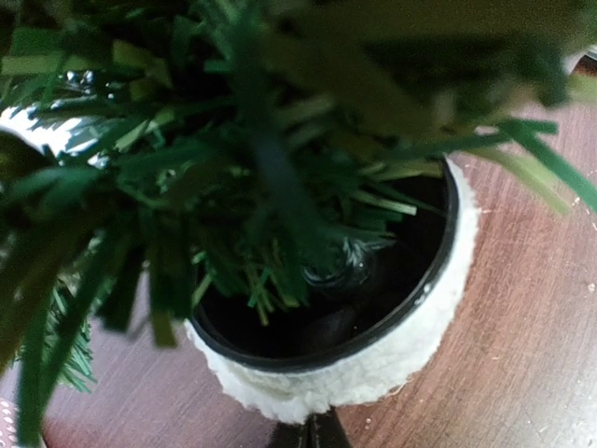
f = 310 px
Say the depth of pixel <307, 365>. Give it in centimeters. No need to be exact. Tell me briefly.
Along the camera's viewing axis, pixel <307, 365> is 7 cm out.
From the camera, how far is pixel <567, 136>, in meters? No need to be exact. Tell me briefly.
Pixel <567, 136> is at a depth of 0.14 m.
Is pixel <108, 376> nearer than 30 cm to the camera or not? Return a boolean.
true
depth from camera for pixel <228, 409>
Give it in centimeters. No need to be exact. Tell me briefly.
Pixel <228, 409> appears at a camera distance of 14 cm.
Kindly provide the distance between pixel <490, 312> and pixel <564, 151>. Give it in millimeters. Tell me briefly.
Pixel <490, 312> and pixel <564, 151> are 111 mm apart.
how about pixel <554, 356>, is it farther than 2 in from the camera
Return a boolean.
true
